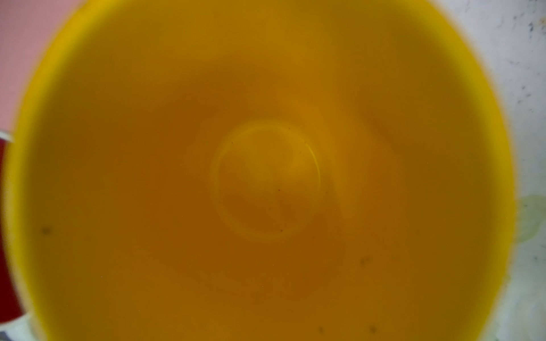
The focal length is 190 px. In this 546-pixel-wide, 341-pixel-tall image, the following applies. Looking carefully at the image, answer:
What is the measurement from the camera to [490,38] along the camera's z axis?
0.146m

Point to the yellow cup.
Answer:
[266,176]

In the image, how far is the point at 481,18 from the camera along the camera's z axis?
0.478ft

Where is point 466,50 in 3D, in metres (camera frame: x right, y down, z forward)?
(0.045, -0.027, 0.043)

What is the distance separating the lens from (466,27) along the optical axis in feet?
0.481

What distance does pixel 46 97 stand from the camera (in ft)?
0.121

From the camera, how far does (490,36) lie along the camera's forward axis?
146 millimetres

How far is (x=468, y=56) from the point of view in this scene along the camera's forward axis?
41 millimetres

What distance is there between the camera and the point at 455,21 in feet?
0.482

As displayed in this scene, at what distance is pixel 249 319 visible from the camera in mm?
62
